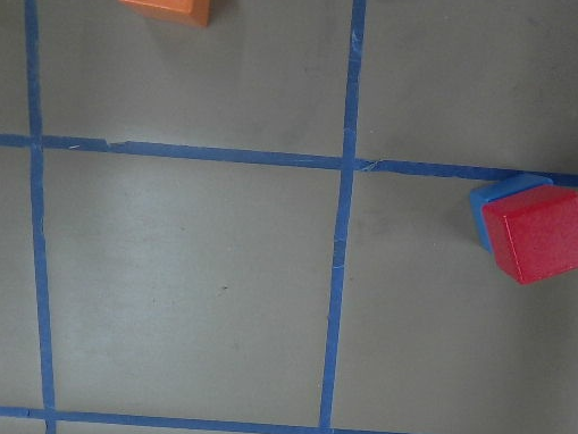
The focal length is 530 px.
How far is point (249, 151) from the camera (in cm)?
41.7
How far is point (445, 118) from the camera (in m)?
0.41
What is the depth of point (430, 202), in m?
0.43
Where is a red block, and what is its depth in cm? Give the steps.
Pixel: (535, 225)
Opposite edges: (526, 191), (551, 275)
Size in the image = sqrt((551 - 526)**2 + (275 - 191)**2) = 88 px
Real size ~ 6.0 cm
Distance = focal length * real size / size in the image = 530 * 6.0 / 88 = 36.1 cm
